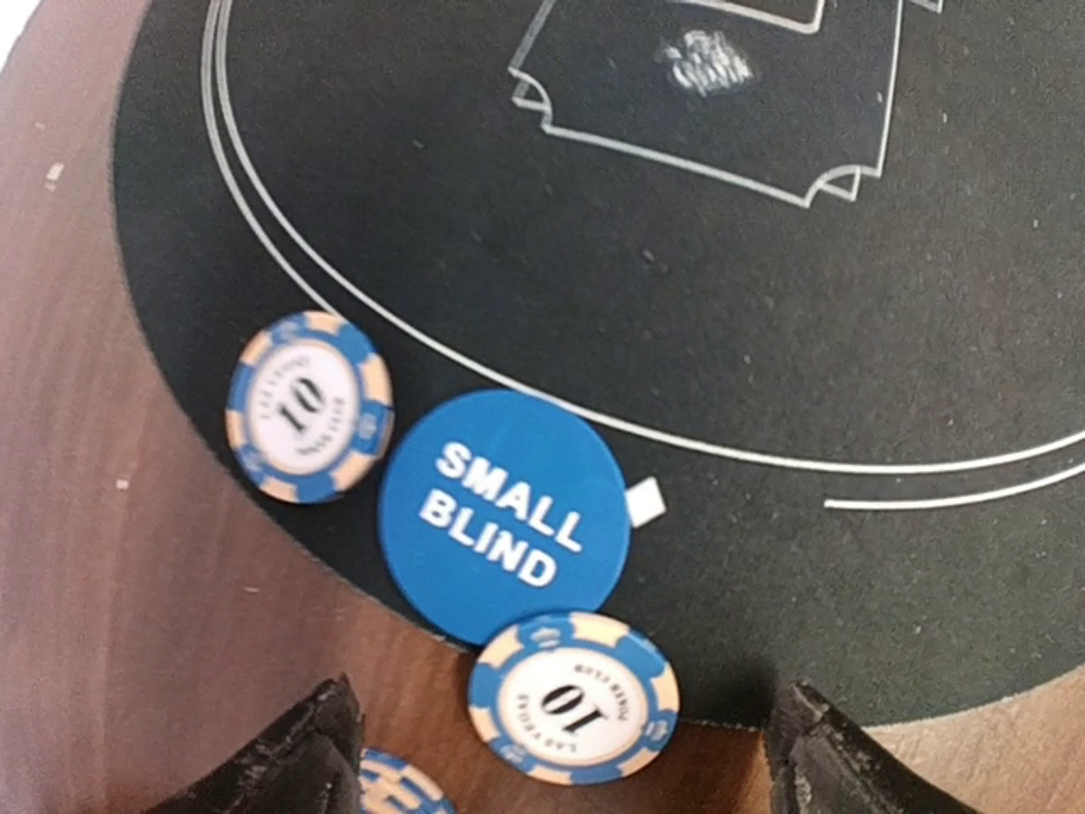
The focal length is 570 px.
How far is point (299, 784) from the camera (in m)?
0.067
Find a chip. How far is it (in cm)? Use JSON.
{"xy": [573, 694], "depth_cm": 9.9}
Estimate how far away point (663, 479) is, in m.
0.104
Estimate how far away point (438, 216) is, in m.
0.116
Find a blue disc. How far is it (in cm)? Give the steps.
Pixel: (502, 492)
Edges: (468, 396), (533, 614)
Span in the image = sqrt((533 - 468)^2 + (614 - 396)^2) = 227 px
Actual span: about 4.3 cm
Distance from the camera = focal length * actual span / span in the image = 570 * 4.3 / 227 = 10.8 cm
